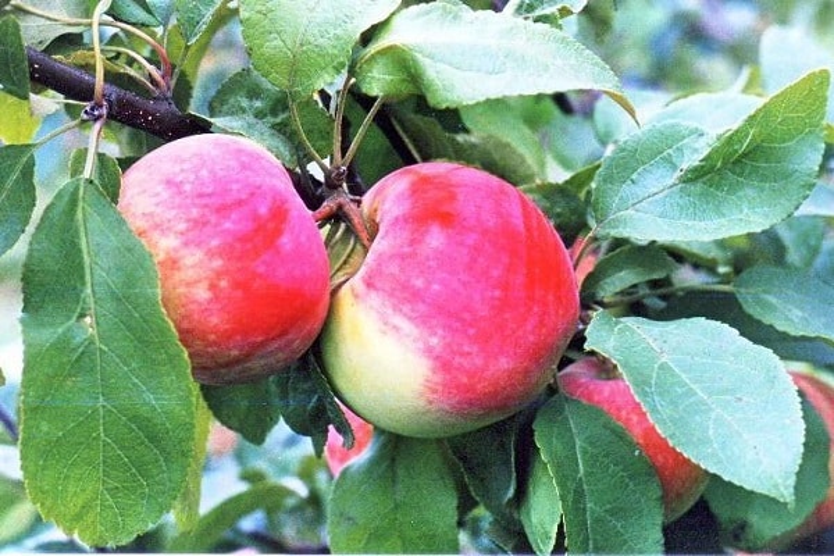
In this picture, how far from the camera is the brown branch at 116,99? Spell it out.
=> forty-eight centimetres
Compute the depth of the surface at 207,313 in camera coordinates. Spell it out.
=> forty-four centimetres
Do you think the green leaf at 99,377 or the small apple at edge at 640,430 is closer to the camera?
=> the green leaf
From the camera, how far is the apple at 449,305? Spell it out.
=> forty-six centimetres
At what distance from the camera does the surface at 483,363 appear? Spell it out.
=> forty-six centimetres
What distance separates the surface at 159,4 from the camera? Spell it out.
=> fifty-one centimetres
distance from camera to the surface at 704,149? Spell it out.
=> fifty-one centimetres
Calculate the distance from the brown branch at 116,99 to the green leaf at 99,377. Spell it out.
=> nine centimetres
